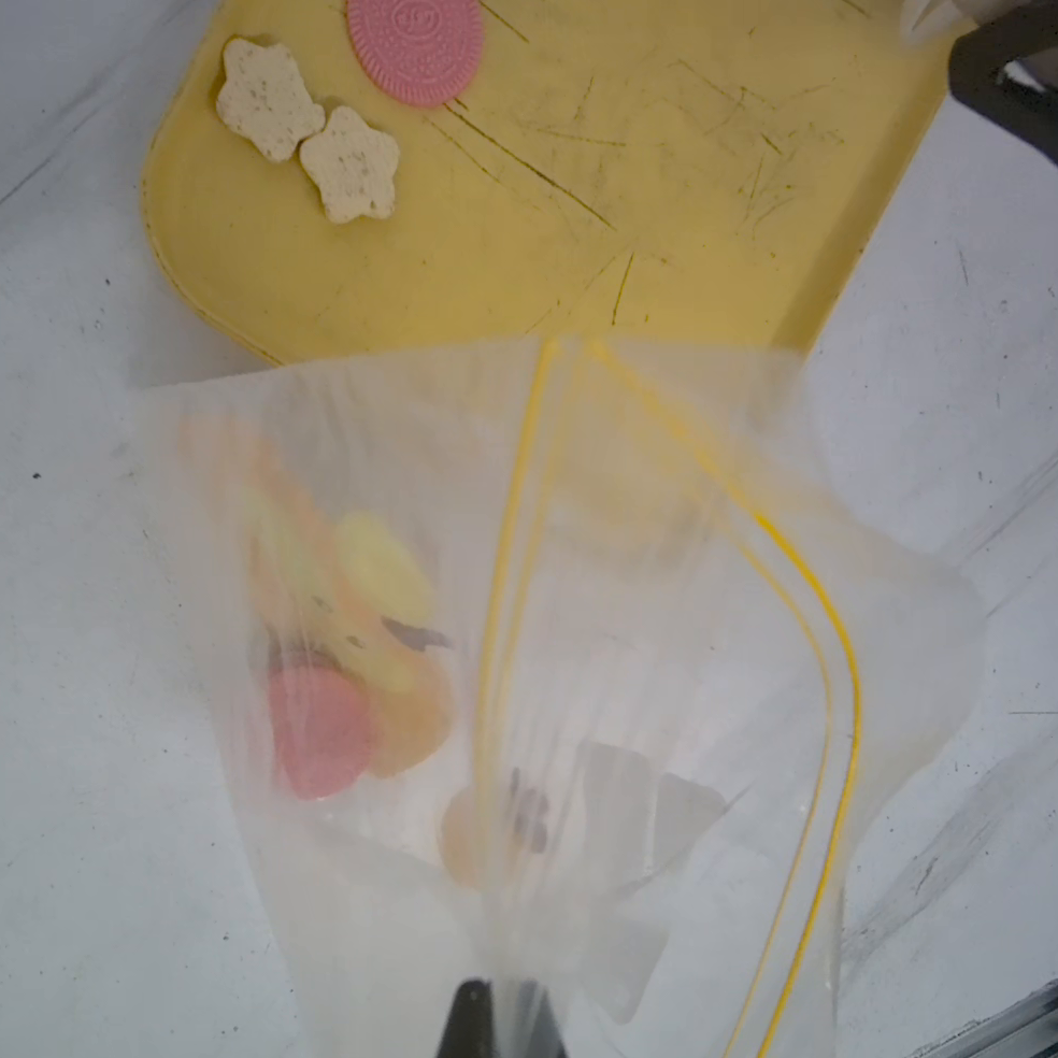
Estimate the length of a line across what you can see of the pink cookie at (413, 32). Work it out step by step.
Real size ≈ 4.2 cm
Opposite edges: (349, 32), (482, 32)
Size in pixels = 482 - 349 = 133 px
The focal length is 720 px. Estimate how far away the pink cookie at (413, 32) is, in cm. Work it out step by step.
Depth = focal length * real size / size in pixels = 720 * 4.2 / 133 = 22.7 cm
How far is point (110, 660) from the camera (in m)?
0.235
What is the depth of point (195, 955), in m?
0.261
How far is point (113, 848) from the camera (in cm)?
24.6
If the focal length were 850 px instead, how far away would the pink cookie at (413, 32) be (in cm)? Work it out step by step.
Depth = focal length * real size / size in pixels = 850 * 4.2 / 133 = 26.8 cm
